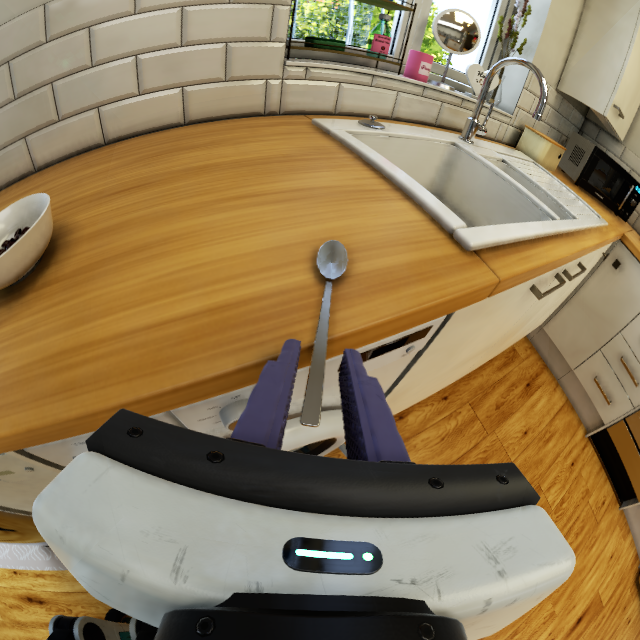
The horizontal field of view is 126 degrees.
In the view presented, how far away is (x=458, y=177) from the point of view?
699mm

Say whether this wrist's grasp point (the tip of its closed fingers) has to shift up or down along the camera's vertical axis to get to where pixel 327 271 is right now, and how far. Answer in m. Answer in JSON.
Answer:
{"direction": "up", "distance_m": 0.074}

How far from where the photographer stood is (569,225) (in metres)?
0.479

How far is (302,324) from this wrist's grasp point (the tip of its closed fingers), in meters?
0.040

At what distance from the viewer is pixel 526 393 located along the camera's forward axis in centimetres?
127.0

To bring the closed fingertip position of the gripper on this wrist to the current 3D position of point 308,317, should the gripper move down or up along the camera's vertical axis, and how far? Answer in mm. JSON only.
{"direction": "up", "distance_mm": 30}

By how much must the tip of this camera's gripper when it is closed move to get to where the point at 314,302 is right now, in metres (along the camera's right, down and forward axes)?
(-0.005, -0.043, 0.044)

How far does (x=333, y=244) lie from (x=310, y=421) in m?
0.181

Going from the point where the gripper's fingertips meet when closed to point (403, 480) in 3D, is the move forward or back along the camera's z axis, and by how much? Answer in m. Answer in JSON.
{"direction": "back", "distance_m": 0.139}

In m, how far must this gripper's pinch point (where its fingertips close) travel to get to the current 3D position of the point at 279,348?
0.034

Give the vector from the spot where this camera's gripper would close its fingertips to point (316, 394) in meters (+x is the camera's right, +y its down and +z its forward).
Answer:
(-0.003, 0.023, -0.009)

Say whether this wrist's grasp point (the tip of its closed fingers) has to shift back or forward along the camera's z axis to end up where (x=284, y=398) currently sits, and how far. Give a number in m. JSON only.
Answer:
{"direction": "back", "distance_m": 0.084}

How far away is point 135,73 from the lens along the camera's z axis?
37.1 cm

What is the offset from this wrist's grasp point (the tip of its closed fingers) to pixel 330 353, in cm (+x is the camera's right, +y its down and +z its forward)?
(0.9, 0.1, 4.5)

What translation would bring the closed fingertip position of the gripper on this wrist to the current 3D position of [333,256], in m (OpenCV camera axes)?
(0.013, -0.092, 0.080)

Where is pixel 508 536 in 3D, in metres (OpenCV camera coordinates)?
(0.044, 0.051, 0.045)

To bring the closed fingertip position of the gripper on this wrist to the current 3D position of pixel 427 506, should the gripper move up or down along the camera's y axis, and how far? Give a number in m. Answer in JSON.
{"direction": "down", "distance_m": 0.017}

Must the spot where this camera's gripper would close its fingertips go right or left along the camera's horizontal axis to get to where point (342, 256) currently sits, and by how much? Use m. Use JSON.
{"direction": "right", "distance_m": 0.022}
